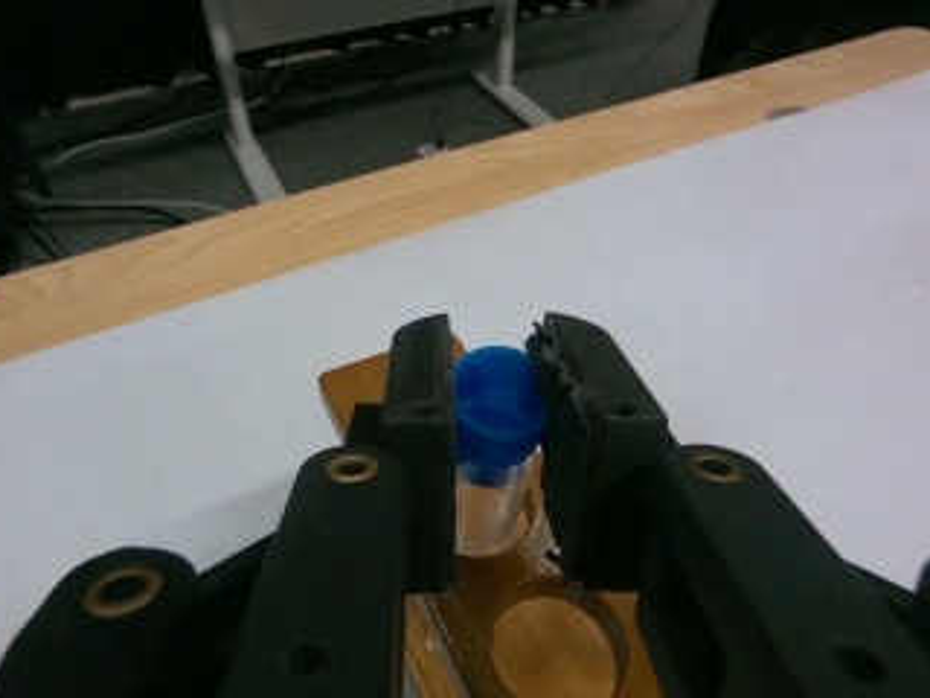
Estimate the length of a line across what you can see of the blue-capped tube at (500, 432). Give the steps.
Actual size ≈ 3.2 cm
Edges: (499, 347), (502, 550)
Size in pixels = √((502 − 499)² + (550 − 347)²) = 203 px
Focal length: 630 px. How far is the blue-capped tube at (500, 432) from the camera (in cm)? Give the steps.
Depth = focal length × actual size / size in pixels = 630 × 3.2 / 203 = 9.9 cm
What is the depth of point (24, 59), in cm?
167.2
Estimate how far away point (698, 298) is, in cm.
29.3
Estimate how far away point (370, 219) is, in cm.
37.4
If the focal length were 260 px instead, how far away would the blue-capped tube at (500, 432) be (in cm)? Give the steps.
Depth = focal length × actual size / size in pixels = 260 × 3.2 / 203 = 4.1 cm
